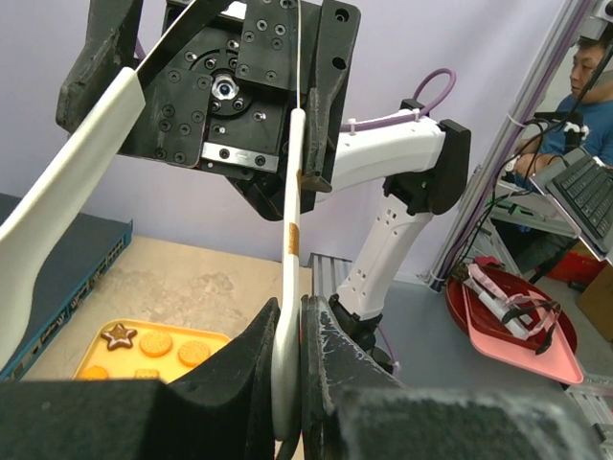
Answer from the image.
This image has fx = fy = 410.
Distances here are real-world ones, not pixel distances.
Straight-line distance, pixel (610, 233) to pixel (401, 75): 45.3 cm.
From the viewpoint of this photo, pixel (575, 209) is 64.4 cm away.
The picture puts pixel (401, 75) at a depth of 73.9 cm.
